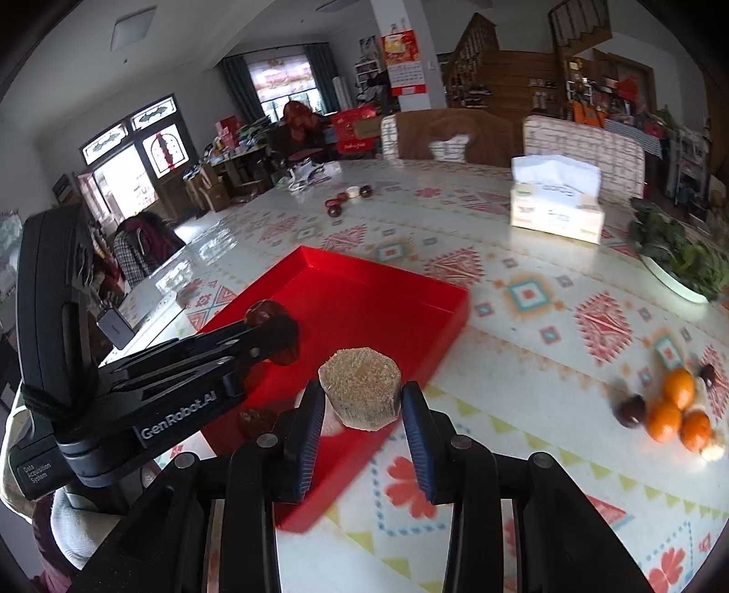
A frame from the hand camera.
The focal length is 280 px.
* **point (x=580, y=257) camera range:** 27.2 cm
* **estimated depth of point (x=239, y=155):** 320.1 cm
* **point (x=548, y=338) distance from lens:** 21.2 cm
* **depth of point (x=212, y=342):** 15.7 cm
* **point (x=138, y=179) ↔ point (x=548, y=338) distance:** 537.7 cm
